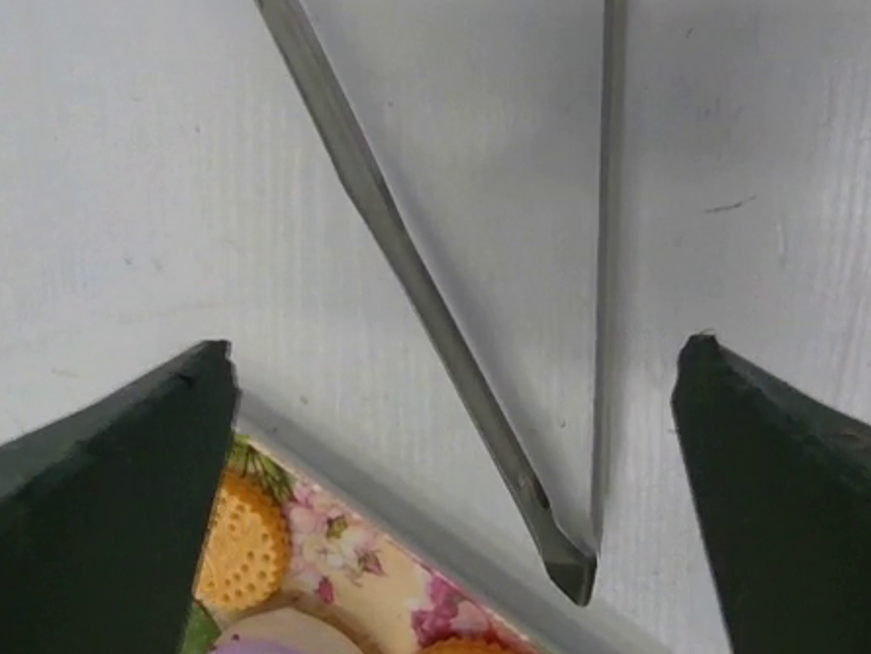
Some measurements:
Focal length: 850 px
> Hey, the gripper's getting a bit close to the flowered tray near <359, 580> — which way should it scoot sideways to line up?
left
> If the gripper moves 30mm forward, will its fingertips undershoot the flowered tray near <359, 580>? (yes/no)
No
